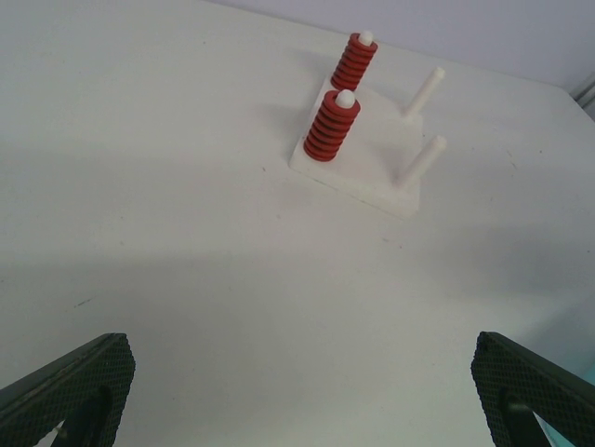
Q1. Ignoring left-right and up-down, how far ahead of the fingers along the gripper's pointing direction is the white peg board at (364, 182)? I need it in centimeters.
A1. 22.8 cm.

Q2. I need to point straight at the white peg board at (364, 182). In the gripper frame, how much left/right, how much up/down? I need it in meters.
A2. Right: 0.058 m, down: 0.028 m.

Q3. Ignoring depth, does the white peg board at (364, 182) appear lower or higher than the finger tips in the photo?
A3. Higher.

